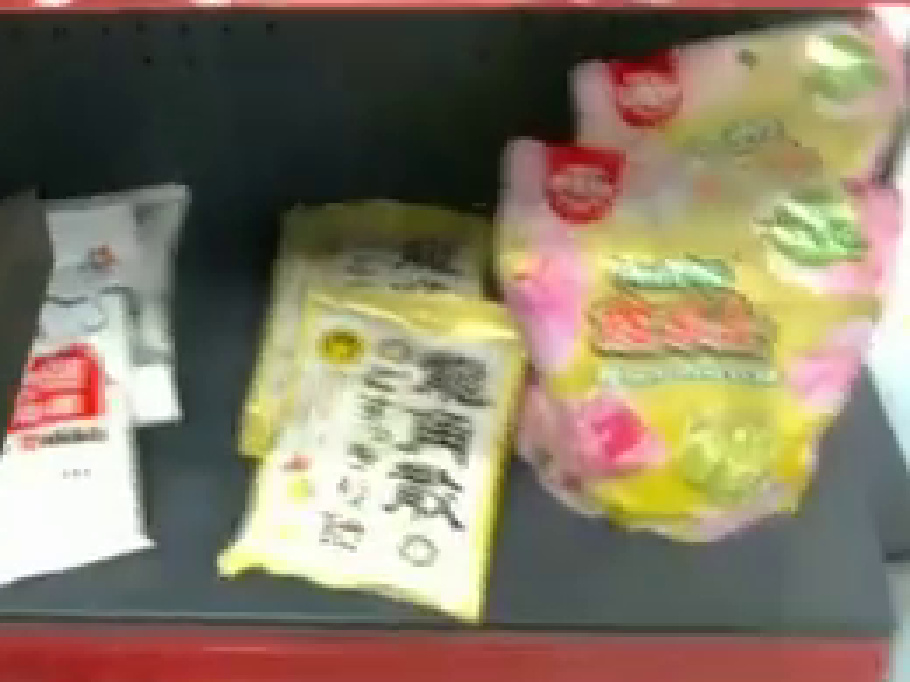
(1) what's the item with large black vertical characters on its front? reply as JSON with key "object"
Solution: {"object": "flat yellow and white packet"}
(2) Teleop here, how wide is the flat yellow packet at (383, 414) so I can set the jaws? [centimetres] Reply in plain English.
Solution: To fit around the flat yellow packet at (383, 414), the fingers should spread 11.8 cm.
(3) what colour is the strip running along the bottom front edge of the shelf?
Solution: It's red.
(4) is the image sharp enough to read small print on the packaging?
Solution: No, it's blurry and the small print is smeared out.
